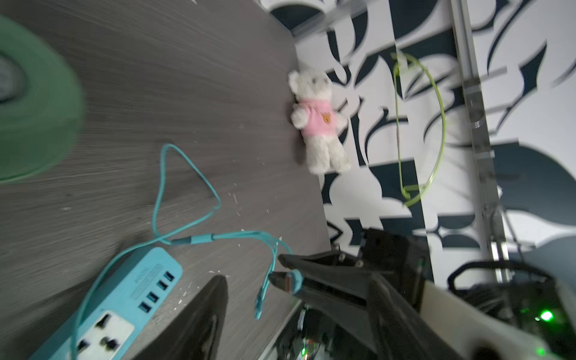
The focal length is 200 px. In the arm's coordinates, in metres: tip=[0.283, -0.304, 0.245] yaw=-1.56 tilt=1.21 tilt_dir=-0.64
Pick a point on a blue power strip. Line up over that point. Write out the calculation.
Blue power strip: at (129, 298)
Going straight down, the gripper lands at: (108, 271)
Error right in the image ≈ 0.015 m
Error up in the image ≈ -0.022 m
Image right, in the arm's axes = (cos(yaw), sin(yaw)) = (cos(-1.56), sin(-1.56)) = (0.011, -1.000)
Image up, in the arm's axes = (-sin(yaw), cos(yaw)) = (1.000, 0.011)
Move = error right · image right + error up · image up = 0.015 · (0.011, -1.000) + (-0.022) · (1.000, 0.011) = (-0.022, -0.015) m
Target = tip + move = (0.283, -0.304) + (-0.022, -0.015) = (0.261, -0.319) m
Length of the move = √((-0.022)² + (-0.015)²) = 0.027 m
Lined up already (within 0.02 m)? 0.027 ≥ 0.02, so no
